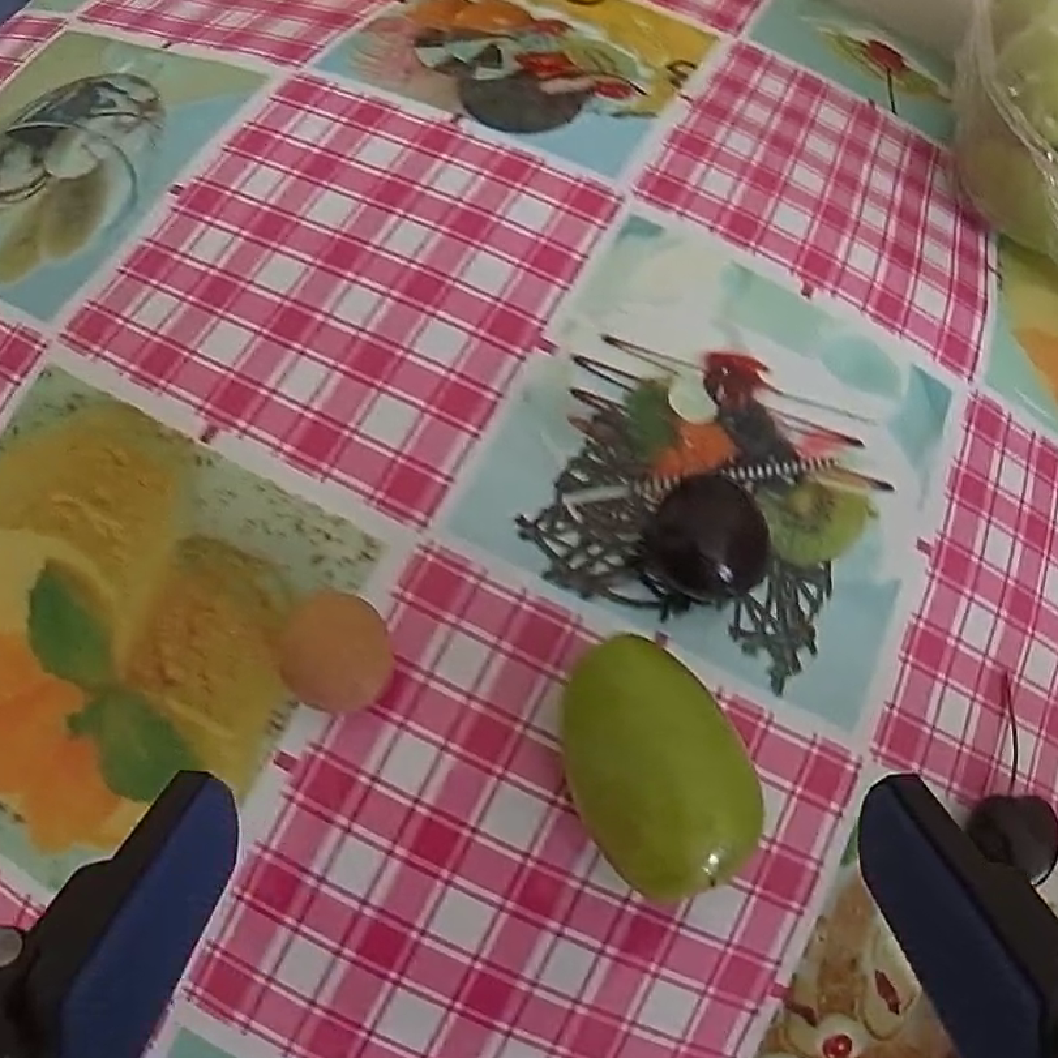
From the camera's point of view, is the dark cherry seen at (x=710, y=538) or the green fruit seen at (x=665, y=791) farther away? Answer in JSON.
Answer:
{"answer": "dark cherry"}
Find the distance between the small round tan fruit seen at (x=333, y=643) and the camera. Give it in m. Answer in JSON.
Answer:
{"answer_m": 0.161}
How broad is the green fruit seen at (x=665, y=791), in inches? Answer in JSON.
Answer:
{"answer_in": 1.4}
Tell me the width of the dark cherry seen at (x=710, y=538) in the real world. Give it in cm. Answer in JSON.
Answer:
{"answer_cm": 3.0}
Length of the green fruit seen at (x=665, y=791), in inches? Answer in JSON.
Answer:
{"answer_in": 2.1}
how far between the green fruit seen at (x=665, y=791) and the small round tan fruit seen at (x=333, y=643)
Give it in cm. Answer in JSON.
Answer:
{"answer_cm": 7.3}
